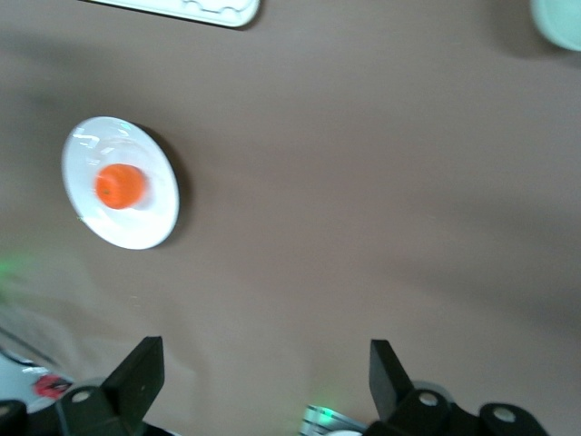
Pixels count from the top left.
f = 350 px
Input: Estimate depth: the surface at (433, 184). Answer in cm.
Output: Its depth is about 46.6 centimeters.
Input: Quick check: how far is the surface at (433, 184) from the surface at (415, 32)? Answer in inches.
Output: Estimated: 7.4 inches.
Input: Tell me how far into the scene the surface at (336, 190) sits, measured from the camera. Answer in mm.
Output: Estimated at 508 millimeters.
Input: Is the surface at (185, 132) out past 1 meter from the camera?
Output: No
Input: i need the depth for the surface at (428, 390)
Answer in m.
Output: It's about 0.108 meters away.
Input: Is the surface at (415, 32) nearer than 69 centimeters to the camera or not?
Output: Yes
